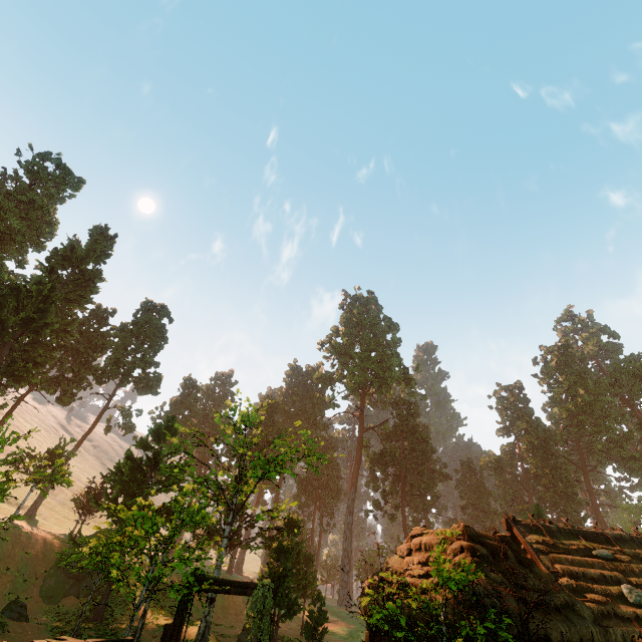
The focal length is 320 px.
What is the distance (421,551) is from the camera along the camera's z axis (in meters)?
14.4

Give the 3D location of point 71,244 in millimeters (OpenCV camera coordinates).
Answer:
(-30334, -9338, 39062)

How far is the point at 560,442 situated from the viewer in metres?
55.4

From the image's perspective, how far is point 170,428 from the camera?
2891 centimetres

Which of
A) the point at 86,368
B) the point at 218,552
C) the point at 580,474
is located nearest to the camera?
the point at 218,552

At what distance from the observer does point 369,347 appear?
6059cm

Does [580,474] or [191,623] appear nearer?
[191,623]

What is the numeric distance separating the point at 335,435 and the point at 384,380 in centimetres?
2014

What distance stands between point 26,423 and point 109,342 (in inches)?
2382

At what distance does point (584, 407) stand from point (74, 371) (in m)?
73.5

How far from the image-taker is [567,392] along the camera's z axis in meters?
54.7

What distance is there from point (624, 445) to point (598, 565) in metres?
43.4

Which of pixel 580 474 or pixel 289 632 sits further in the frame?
pixel 580 474

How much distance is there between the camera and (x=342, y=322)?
63625mm

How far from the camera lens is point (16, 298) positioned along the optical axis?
3300 centimetres

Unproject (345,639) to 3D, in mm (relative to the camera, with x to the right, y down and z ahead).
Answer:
(2326, 30138, 30375)

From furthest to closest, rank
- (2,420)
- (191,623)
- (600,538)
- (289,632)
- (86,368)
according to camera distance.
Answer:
1. (86,368)
2. (2,420)
3. (289,632)
4. (191,623)
5. (600,538)

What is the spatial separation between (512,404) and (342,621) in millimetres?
44430

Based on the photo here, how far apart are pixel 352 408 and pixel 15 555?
60.6 m

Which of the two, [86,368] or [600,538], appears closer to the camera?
[600,538]

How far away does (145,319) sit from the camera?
158ft

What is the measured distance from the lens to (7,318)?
3142 centimetres

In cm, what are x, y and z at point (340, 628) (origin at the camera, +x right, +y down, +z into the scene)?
(199, 3134, 3272)
